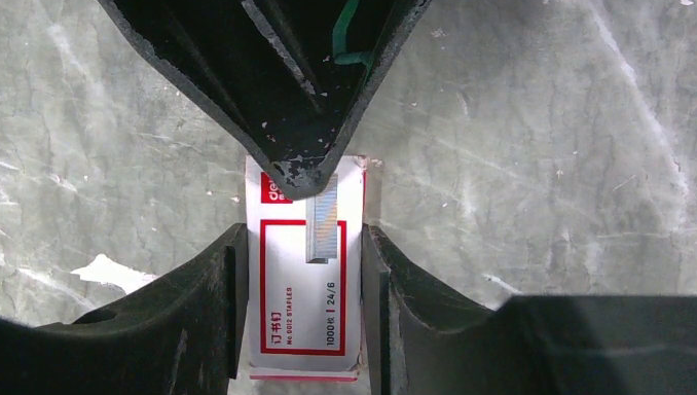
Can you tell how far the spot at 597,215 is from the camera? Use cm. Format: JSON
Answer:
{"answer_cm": 15}
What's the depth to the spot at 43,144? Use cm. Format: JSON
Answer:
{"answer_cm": 15}
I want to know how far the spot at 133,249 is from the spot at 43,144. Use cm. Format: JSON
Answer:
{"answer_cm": 5}
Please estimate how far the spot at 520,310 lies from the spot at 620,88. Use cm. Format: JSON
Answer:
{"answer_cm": 14}
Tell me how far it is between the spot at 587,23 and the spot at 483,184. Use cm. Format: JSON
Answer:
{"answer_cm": 6}
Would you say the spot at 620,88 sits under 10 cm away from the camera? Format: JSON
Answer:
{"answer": false}
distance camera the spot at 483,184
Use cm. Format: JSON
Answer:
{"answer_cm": 15}
